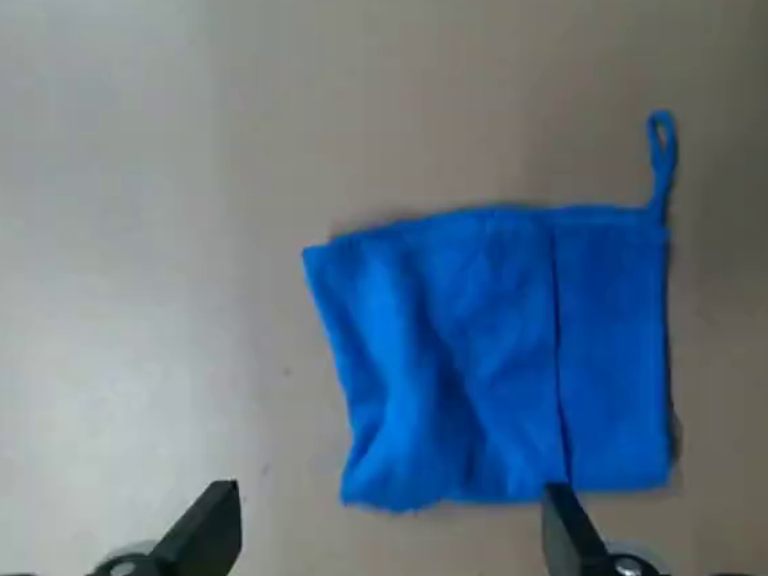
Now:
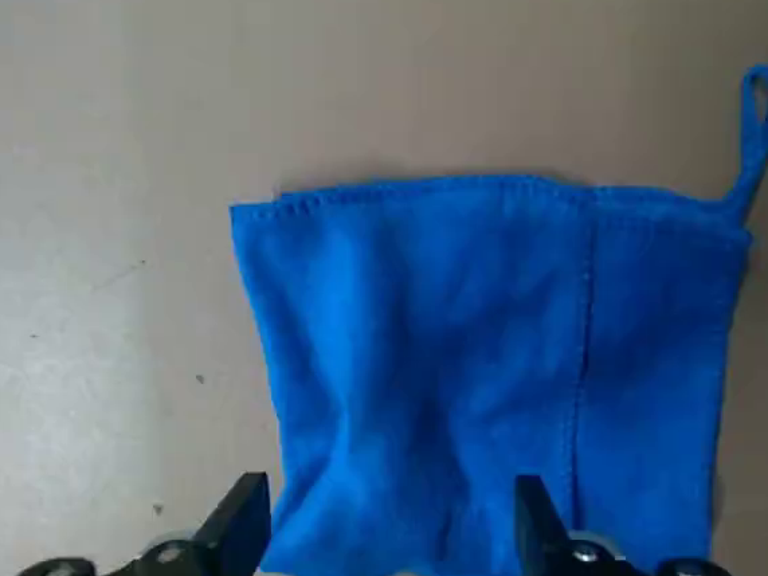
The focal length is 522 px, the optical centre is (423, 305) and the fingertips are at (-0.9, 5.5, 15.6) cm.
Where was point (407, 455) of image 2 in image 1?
[438, 413]
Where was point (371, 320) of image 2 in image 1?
[405, 319]
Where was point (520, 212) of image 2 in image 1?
[498, 234]
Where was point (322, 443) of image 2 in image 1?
[377, 410]
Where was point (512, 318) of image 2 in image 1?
[502, 309]
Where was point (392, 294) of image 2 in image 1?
[417, 300]
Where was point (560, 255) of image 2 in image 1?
[530, 261]
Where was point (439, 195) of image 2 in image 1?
[442, 227]
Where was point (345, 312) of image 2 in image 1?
[386, 315]
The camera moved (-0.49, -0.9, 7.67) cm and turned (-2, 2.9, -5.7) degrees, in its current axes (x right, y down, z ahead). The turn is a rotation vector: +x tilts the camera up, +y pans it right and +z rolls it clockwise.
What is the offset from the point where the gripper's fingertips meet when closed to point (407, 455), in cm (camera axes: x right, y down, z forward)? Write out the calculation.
In image 1: (438, 413)
Lens distortion: small
With the camera's turn undone = (438, 413) rotated by (2, -2.9, 5.7) degrees = (402, 394)
Disparity in y = 394 - 455 = -61 px
Pixels from centre = 394 - 305 = 89 px
Depth = (focal length * move down - pixels from centre * move ahead) / disparity = (522 * (-0.9) - 89 * 7.67) / (-61) = (-469.8 - 682.63) / (-61) = -1152.43 / (-61) = 18.9 cm
Right of the camera = (x - centre x) * depth / focal length = (407 - 423) * 18.9 / 522 = -0.6 cm
Down from the camera = (y - centre y) * depth / focal length = (455 - 305) * 18.9 / 522 = 5.4 cm
From the fingertips = (right, down, depth) - fingertips = (-0.6, 5.4, 18.9) - (-0.9, 5.5, 15.6) = (0.3, -0.1, 3.3) cm
If I closed now, would that point be between the fingertips? no
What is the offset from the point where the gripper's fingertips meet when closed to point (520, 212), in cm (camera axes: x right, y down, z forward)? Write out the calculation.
In image 1: (498, 234)
Lens distortion: small
With the camera's turn undone = (498, 234) rotated by (2, -2.9, 5.7) degrees = (479, 222)
Disparity in x = 479 - 520 = -41 px
Pixels from centre = 479 - 423 = 56 px
Depth = (focal length * move right - pixels from centre * move ahead) / disparity = (522 * (-0.49) - 56 * 7.67) / (-41) = (-255.78 - 429.52) / (-41) = -685.3 / (-41) = 16.7 cm
Right of the camera = (x - centre x) * depth / focal length = (520 - 423) * 16.7 / 522 = 3.1 cm
Down from the camera = (y - centre y) * depth / focal length = (212 - 305) * 16.7 / 522 = -3.0 cm
From the fingertips = (right, down, depth) - fingertips = (3.1, -3.0, 16.7) - (-0.9, 5.5, 15.6) = (4.0, -8.5, 1.1) cm
If I closed now, would that point be between the fingertips? no
